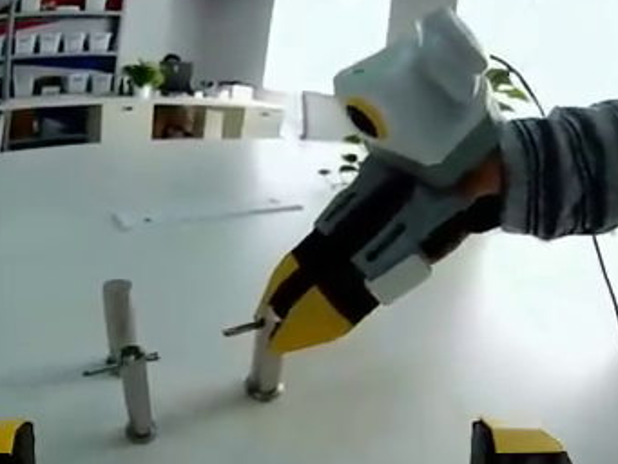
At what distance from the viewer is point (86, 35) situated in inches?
151.56

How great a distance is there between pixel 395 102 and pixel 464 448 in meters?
0.22

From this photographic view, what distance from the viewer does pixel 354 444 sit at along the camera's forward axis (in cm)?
20.9

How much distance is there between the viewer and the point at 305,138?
5.627ft

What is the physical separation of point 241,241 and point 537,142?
0.35 meters

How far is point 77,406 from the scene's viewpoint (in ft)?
0.60

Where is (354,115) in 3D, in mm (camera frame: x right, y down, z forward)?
(25, -61, 194)

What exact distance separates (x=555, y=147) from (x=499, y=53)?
272.9cm

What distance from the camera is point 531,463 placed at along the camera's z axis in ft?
0.24

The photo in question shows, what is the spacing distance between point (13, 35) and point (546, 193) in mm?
5420

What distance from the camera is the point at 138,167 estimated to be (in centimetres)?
70.3

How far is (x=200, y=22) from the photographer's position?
192.09 inches

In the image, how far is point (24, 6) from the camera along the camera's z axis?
322.8cm

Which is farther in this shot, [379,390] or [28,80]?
[28,80]

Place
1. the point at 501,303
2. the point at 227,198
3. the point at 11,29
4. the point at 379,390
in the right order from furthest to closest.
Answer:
the point at 11,29
the point at 227,198
the point at 501,303
the point at 379,390

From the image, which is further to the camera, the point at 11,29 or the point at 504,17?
the point at 11,29

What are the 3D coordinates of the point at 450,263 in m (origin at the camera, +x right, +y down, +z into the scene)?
(0.202, 0.042, 0.521)

